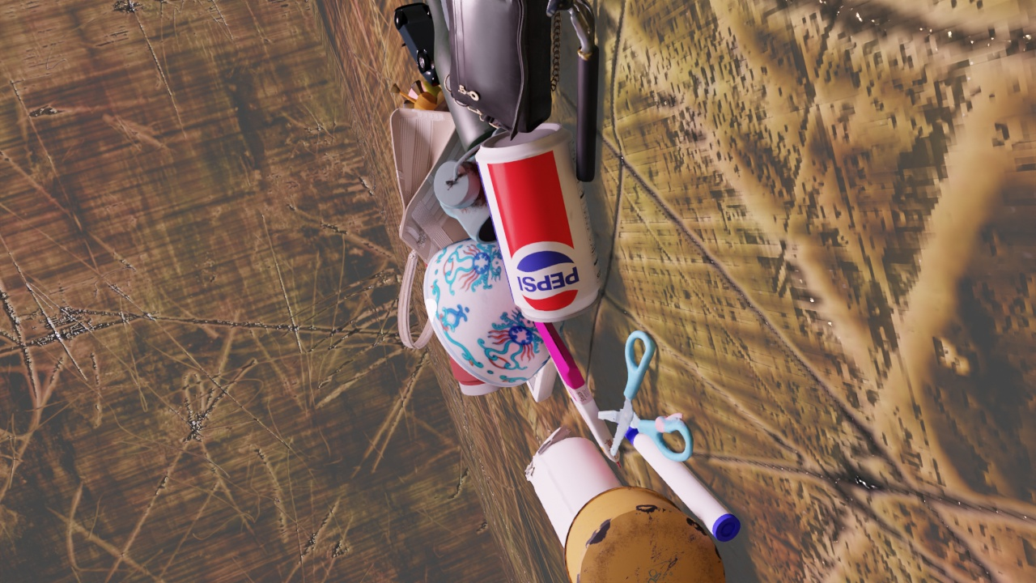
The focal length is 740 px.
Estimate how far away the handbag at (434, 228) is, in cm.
71.2
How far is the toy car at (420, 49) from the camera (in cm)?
77.0
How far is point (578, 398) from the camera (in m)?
0.634
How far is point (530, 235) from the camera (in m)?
0.508
